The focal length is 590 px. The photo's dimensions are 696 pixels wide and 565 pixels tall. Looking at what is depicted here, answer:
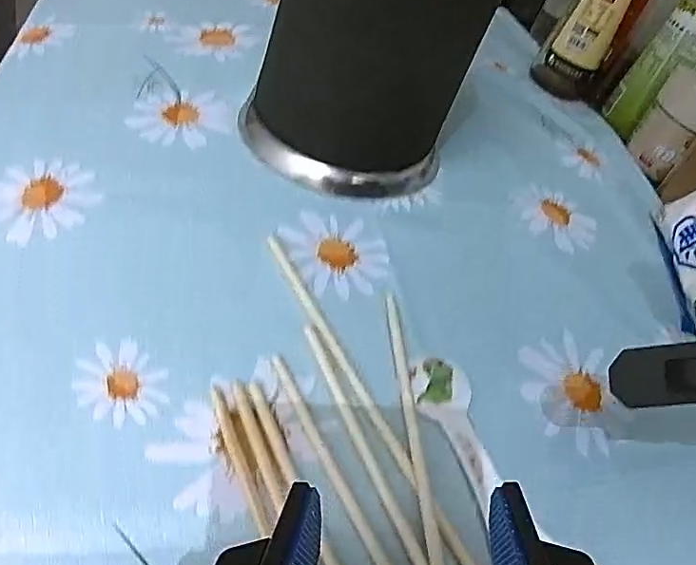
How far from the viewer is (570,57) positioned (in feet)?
1.486

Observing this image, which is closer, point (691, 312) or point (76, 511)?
point (76, 511)

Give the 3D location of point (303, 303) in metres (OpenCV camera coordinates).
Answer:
(-0.019, 0.009, 0.251)

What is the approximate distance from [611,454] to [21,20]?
56.11 inches

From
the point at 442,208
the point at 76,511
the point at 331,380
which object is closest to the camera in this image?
the point at 76,511

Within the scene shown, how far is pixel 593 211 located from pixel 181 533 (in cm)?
32.0

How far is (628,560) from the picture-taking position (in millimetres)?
203

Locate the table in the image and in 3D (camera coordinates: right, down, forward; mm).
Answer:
(46, 328), at (-121, 15, 212)

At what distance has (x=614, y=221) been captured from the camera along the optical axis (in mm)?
369

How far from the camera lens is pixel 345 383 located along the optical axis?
0.759 feet

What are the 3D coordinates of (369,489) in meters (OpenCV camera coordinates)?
(0.007, 0.074, 0.202)

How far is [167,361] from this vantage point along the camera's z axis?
217 mm

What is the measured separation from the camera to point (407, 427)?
222mm

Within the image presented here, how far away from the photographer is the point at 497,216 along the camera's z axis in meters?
0.332

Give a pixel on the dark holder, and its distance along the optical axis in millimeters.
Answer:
[388,24], 244 millimeters

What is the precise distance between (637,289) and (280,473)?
245 millimetres

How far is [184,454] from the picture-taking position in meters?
0.194

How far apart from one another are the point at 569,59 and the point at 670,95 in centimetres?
10.1

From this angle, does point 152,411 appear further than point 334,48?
No
